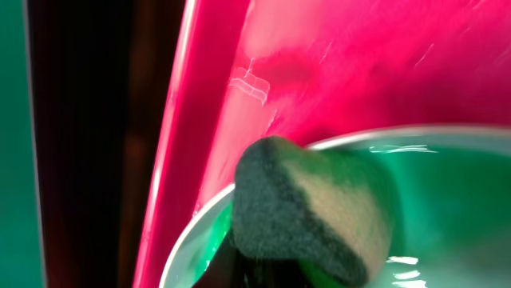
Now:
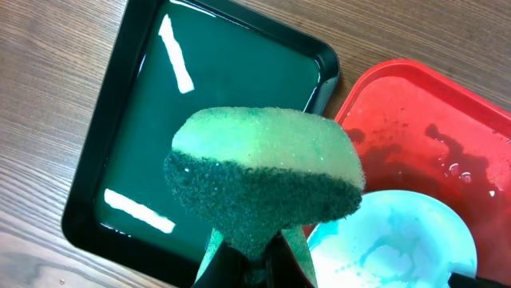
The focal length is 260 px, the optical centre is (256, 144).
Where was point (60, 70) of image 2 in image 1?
out of view
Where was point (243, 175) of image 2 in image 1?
moved
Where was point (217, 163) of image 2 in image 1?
moved
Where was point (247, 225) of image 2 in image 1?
moved
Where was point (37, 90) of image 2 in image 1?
out of view
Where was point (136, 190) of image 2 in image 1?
out of view
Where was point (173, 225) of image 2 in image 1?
out of view
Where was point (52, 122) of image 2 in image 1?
out of view
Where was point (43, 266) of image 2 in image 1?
out of view
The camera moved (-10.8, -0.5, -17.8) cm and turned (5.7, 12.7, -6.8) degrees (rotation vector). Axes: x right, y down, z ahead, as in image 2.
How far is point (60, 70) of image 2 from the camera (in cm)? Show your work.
Same point in image 1: out of view, so can't triangulate
Depth ~ 26.3 cm
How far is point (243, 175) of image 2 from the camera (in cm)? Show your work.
Same point in image 1: it moved, so can't triangulate
Depth ~ 6.0 cm
